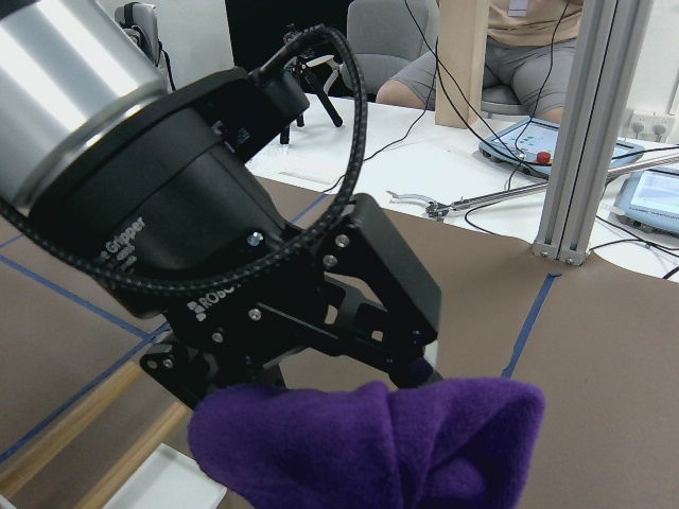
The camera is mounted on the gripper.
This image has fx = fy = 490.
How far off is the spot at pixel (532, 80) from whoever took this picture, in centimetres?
144.0 centimetres
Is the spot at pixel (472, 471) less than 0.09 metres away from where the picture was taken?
no
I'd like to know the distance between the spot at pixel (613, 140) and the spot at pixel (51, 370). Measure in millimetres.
706 millimetres
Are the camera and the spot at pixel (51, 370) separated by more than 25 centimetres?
yes
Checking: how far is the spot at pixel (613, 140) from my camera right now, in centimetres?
55.1 centimetres
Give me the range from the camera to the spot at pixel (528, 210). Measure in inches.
38.3 inches
